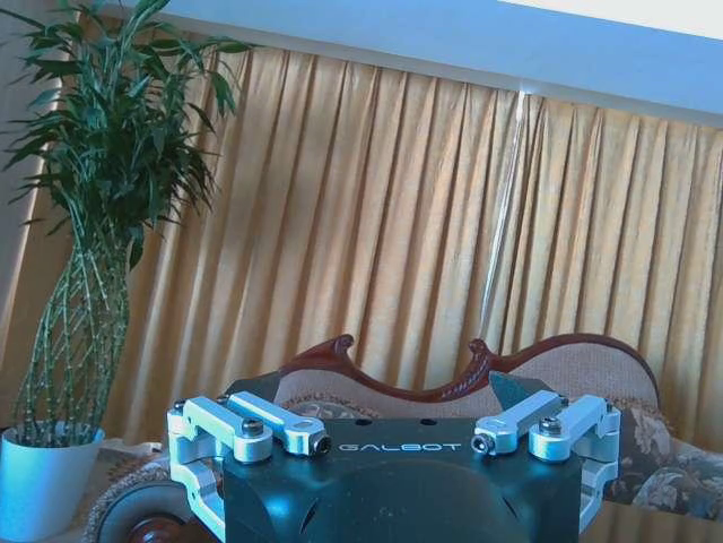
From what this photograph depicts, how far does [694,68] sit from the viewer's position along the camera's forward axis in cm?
190.1

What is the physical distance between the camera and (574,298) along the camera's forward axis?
2476 millimetres

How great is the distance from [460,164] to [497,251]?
52.6cm

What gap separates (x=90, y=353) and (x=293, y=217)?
118.2cm

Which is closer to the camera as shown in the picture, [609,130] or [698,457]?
[698,457]

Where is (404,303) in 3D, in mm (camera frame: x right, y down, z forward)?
(229, 145, 2437)

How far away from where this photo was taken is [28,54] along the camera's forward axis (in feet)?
7.181

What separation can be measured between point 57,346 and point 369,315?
141.8 centimetres

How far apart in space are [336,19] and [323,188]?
0.822 meters

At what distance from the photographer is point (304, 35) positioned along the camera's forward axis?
2199 mm

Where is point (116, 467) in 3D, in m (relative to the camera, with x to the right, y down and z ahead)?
(-1.242, 0.961, 2.228)

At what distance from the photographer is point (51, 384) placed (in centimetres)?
168.5

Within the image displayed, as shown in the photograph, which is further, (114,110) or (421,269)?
(421,269)

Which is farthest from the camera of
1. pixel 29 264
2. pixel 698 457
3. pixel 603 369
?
pixel 29 264

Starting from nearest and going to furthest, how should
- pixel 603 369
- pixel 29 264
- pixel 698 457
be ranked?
pixel 698 457 → pixel 603 369 → pixel 29 264

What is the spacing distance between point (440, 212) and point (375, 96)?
0.744 meters

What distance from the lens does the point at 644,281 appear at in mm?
2475

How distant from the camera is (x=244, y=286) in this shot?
96.22 inches

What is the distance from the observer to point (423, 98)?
2497 mm

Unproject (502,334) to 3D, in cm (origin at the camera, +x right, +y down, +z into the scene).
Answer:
(76.4, 31.3, 244.0)

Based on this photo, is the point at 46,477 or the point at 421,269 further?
the point at 421,269

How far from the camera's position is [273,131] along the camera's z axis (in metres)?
2.472

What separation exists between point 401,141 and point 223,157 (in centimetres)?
99.4
